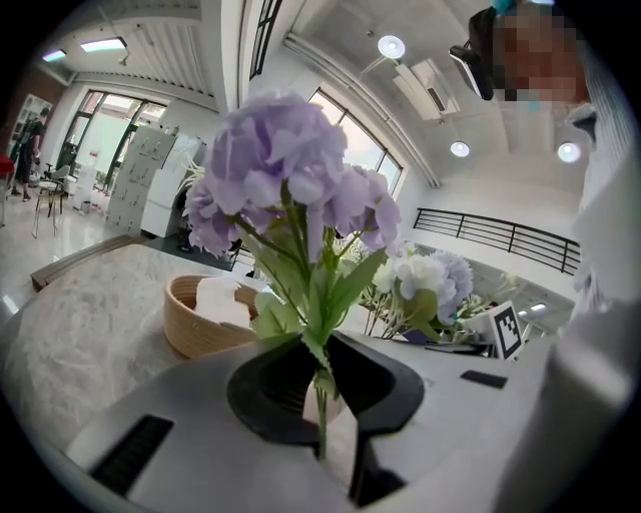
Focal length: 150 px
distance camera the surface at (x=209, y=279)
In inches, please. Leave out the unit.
9.0
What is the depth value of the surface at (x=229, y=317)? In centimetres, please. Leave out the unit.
21.4
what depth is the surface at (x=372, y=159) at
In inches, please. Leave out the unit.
155.0
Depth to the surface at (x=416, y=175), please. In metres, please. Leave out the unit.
4.325
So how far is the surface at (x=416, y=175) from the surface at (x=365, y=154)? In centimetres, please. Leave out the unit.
206.6
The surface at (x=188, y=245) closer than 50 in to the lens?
no
